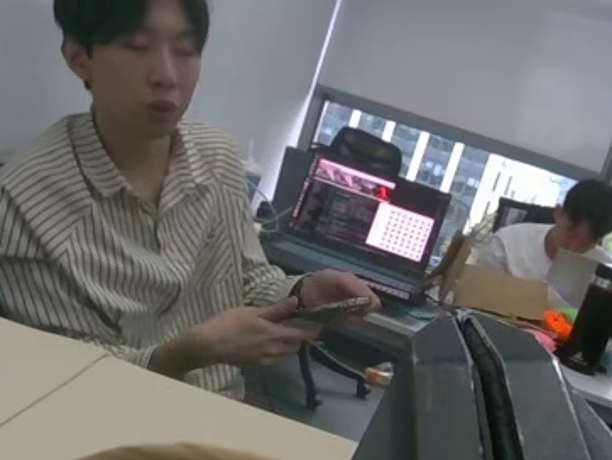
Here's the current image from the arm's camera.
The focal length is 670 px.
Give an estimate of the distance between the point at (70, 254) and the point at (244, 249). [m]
approx. 0.300 m
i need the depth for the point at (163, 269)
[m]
approx. 1.018 m
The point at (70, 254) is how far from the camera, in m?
approx. 0.947 m
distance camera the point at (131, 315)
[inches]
approx. 39.3 in
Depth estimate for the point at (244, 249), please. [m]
approx. 1.157 m
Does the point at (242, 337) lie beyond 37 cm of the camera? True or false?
true
